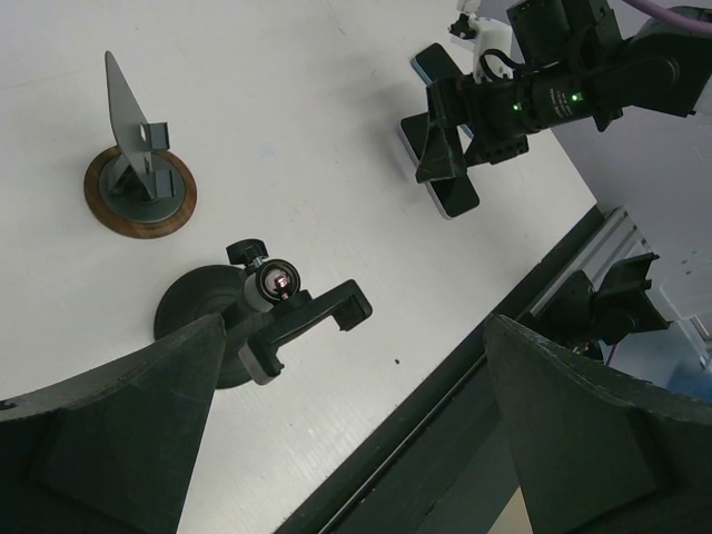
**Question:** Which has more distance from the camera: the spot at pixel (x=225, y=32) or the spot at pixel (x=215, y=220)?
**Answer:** the spot at pixel (x=225, y=32)

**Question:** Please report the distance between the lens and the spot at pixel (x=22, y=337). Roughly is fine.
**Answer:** approximately 33 cm

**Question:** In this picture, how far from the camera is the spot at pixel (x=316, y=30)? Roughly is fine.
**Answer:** approximately 55 cm

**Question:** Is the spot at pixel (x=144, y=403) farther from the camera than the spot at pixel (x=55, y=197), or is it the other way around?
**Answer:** the spot at pixel (x=55, y=197)

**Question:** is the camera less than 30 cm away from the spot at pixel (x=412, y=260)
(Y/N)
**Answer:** N

